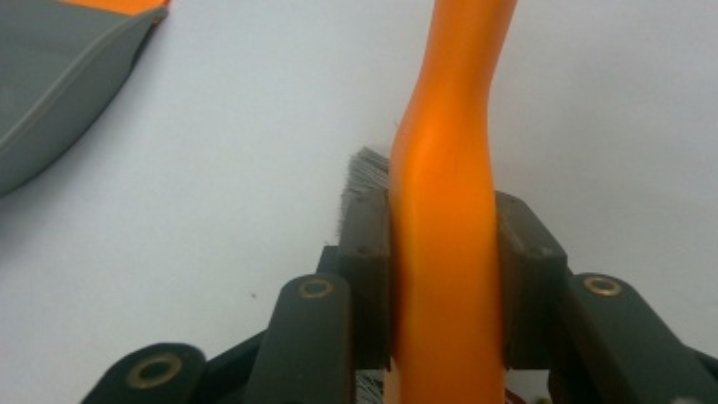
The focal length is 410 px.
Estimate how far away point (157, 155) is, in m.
0.18
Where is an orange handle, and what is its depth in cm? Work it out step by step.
Position in the image: (444, 391)
Endpoints: (392, 227), (495, 229)
Apparent size = √((495 − 392)² + (229 − 227)²) = 103 px
Real size ≈ 2.0 cm
Depth = focal length × real size / apparent size = 410 × 2.0 / 103 = 8.0 cm
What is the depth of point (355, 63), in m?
0.16
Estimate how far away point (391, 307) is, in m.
0.08
